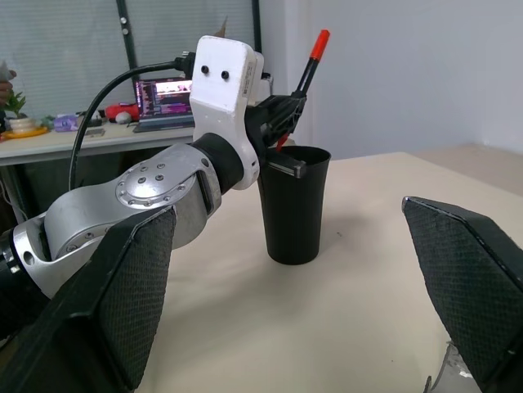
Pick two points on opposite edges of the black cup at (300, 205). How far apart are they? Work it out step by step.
Real size ≈ 6.4 cm
Endpoints: (260, 201), (322, 208)
Size in the image = √((322 - 260)² + (208 - 201)²) = 62 px
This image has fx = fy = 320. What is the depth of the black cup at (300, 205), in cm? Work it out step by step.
Depth = focal length × real size / size in the image = 320 × 6.4 / 62 = 33.0 cm
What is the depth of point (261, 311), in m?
0.29
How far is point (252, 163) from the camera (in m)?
0.24
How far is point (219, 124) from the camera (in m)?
0.23
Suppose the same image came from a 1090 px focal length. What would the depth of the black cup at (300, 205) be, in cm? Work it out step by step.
Depth = focal length × real size / size in the image = 1090 × 6.4 / 62 = 112.5 cm
